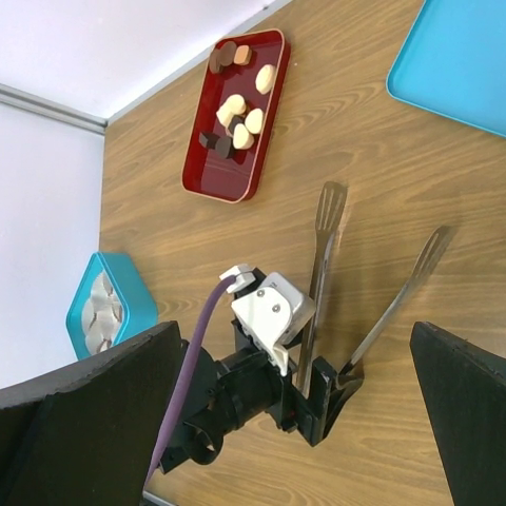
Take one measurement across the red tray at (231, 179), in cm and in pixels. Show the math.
Real size ≈ 25.9 cm
Edges: (215, 198), (255, 33)
Apparent size = √((255 − 215)² + (198 − 33)²) = 170 px
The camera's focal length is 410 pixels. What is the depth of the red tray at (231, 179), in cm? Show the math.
Depth = focal length × real size ÷ apparent size = 410 × 25.9 ÷ 170 = 62.5 cm
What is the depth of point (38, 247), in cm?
82.6
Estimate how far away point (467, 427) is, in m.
0.102
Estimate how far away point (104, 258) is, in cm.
76.7
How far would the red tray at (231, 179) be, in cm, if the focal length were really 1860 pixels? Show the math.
Depth = focal length × real size ÷ apparent size = 1860 × 25.9 ÷ 170 = 283.4 cm
